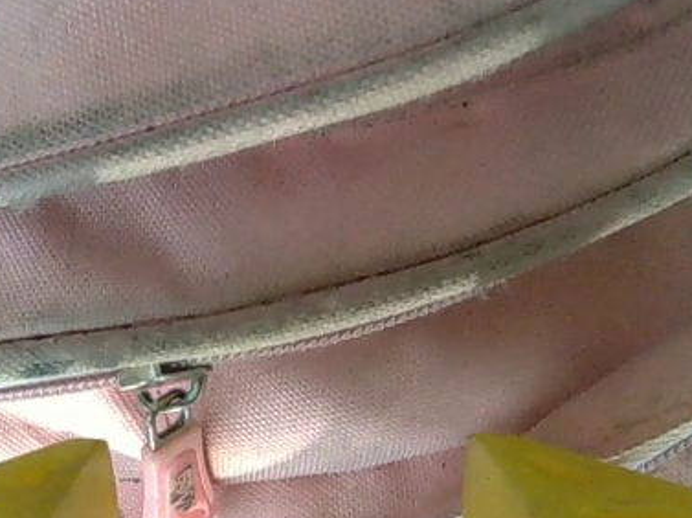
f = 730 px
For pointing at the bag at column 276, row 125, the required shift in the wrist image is up.
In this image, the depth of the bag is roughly 9 centimeters.
